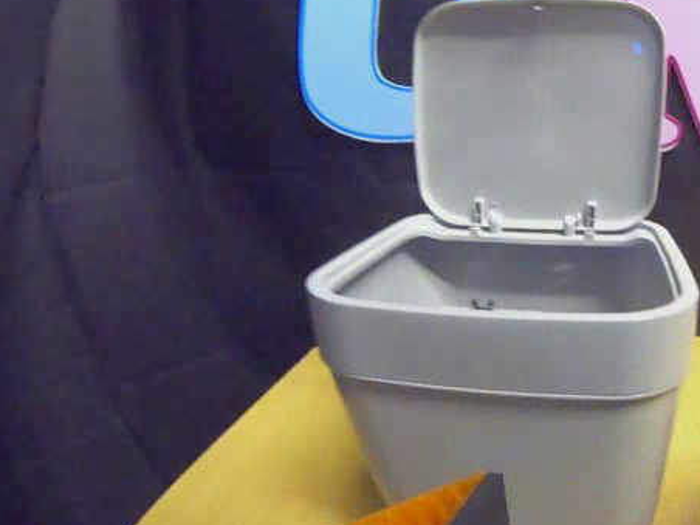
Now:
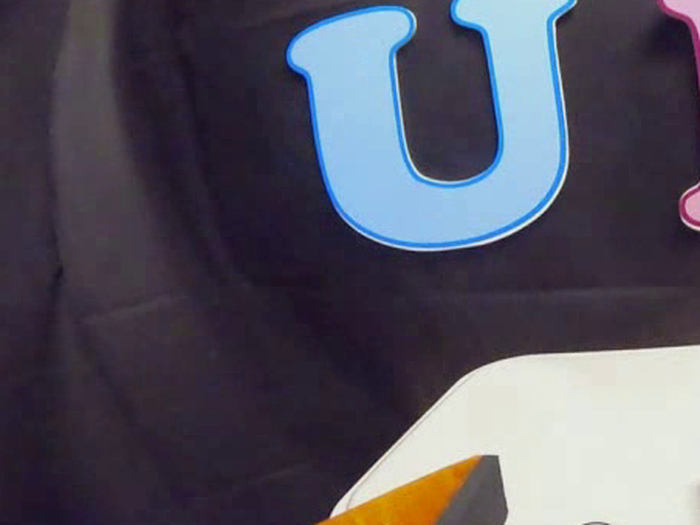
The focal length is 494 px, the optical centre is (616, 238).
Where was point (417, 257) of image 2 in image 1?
[368, 149]
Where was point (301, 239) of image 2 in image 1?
[270, 129]
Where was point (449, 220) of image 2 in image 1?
[403, 118]
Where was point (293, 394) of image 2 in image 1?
[235, 274]
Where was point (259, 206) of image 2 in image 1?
[238, 99]
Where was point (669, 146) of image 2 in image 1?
hidden
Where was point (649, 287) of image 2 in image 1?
hidden
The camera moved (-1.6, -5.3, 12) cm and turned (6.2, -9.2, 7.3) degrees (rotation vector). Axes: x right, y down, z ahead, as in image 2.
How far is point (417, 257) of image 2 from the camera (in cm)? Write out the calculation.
Match in image 1: (368, 149)
Lens distortion: too large to triangulate
Depth by eye ≈ 52.6 cm
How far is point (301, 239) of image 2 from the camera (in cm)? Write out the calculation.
Match in image 1: (270, 129)
Lens distortion: too large to triangulate
Depth by eye ≈ 52.1 cm
